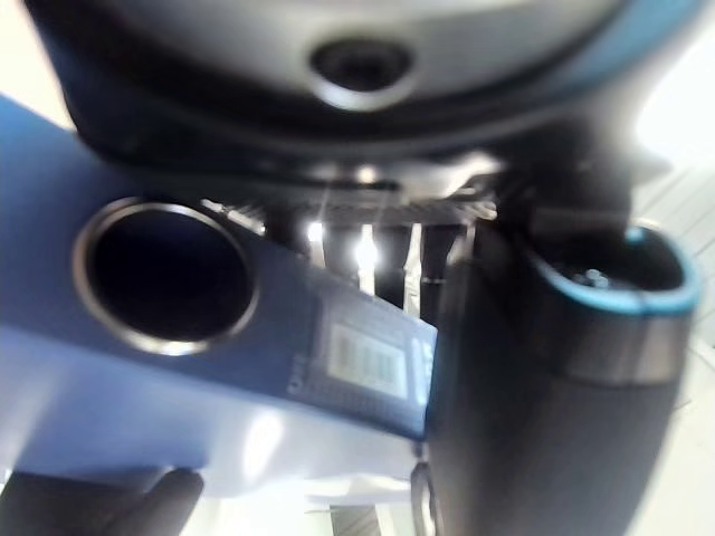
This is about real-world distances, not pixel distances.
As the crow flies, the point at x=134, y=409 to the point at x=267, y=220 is 5 centimeters.
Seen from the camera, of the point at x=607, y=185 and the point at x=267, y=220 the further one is the point at x=267, y=220.
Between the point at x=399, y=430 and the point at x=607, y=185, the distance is 7 centimeters.
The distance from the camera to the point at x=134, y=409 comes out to 6 centimeters.
